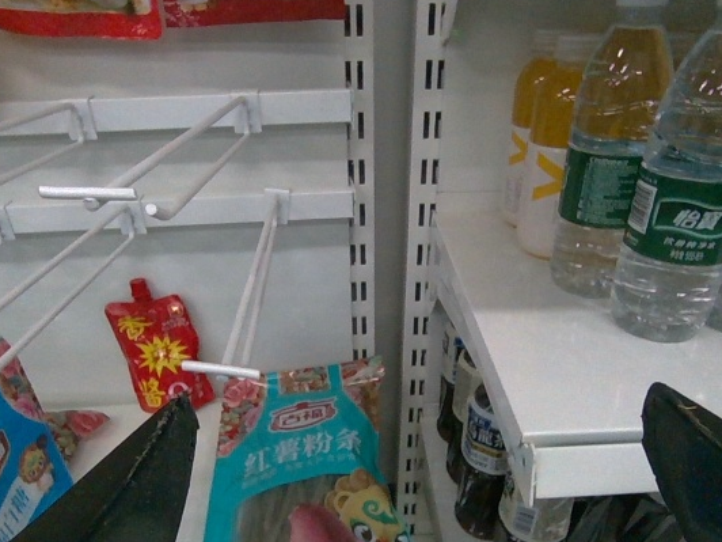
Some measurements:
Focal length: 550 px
Estimate how far from the lens the spot at (105, 463) is.
Roughly 79 millimetres
Can you tell how far the spot at (691, 173) is from the camera?
Roughly 324 millimetres
Depth to the spot at (375, 264), please.
Roughly 646 millimetres
Looking at this photo, what's the depth of the spot at (589, 287)?
Roughly 428 millimetres
Camera-to-spot at (506, 19) range?
Roughly 515 millimetres
which one is more distant the spot at (335, 23) or the spot at (709, 310)
The spot at (335, 23)
In the actual world, the spot at (375, 264) is how far from the spot at (506, 19)?
Roughly 286 millimetres
